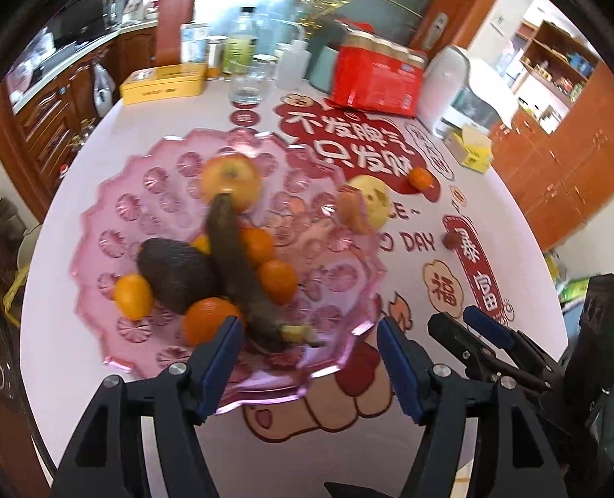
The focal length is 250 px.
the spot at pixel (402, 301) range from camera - 27.7cm
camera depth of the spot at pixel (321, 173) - 25.7cm
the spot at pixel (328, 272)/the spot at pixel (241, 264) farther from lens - The spot at pixel (328, 272)
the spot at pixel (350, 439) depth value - 18.1cm
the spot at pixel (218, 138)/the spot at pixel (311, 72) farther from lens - The spot at pixel (311, 72)
